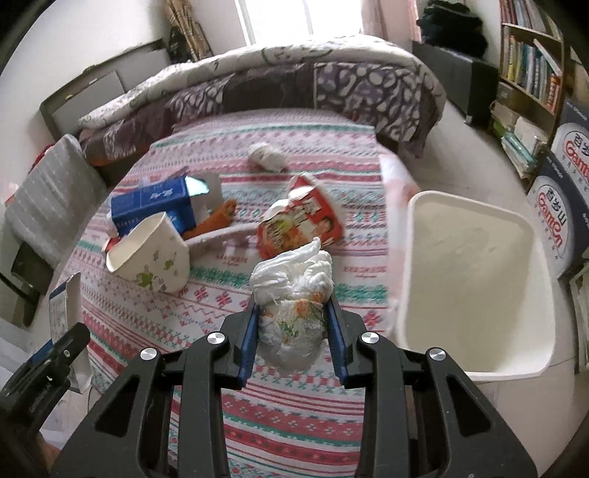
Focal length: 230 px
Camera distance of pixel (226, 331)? Close to 0.083m.
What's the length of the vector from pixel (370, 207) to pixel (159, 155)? Looks like 0.495m.
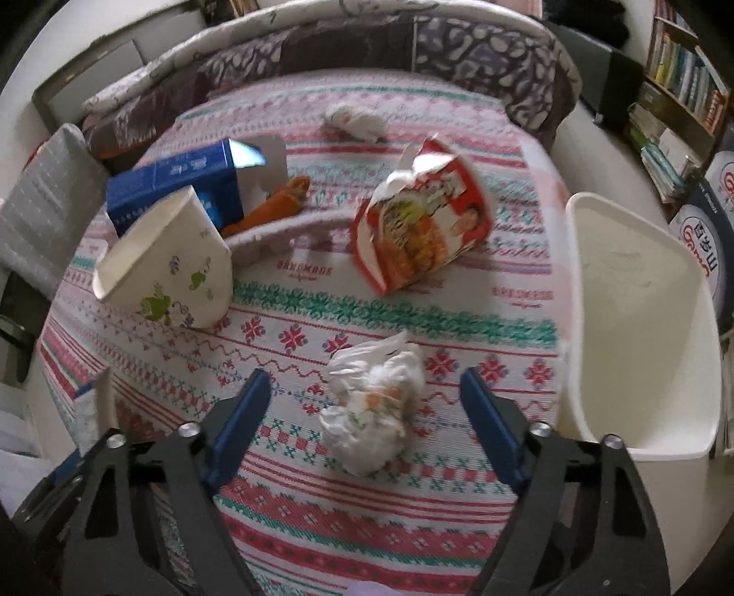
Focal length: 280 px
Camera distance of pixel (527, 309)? Close to 0.151m.
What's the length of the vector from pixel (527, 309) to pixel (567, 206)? Looks like 0.117m.
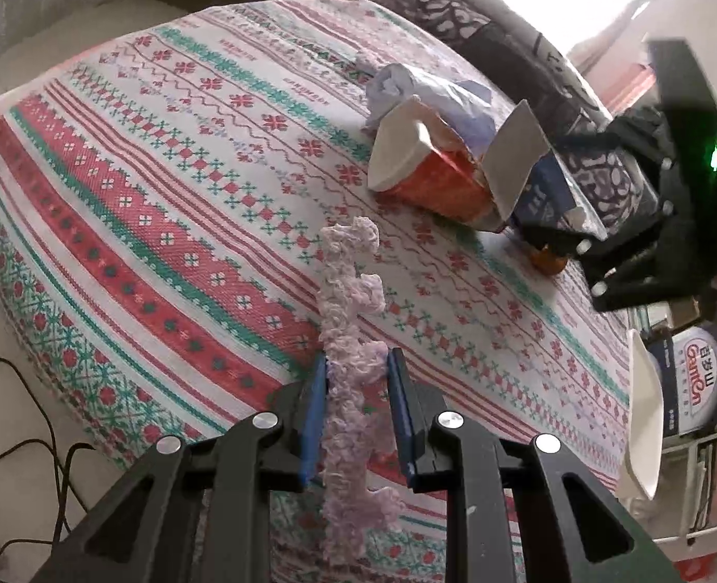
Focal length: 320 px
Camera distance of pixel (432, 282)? Close to 0.176m.
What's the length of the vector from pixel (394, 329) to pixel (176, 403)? Looks like 0.102m.
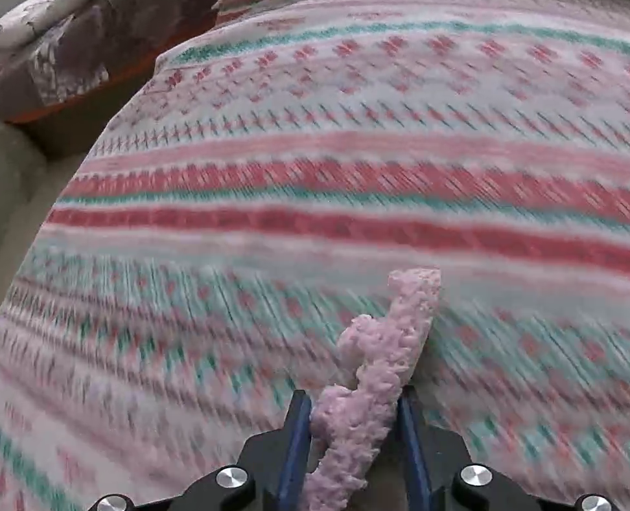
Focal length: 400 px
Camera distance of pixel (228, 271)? Close to 0.170m.
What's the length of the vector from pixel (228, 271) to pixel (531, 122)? Looks like 0.151m.
